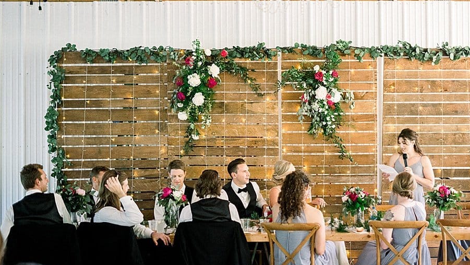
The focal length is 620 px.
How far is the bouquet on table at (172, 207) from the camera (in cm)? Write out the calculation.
Edges: (169, 186), (169, 228)
Actual span: about 39.7 cm
Apparent span = 228 - 186 = 42 px
Distance from the camera = focal length * actual span / apparent span = 620 * 39.7 / 42 = 586.0 cm
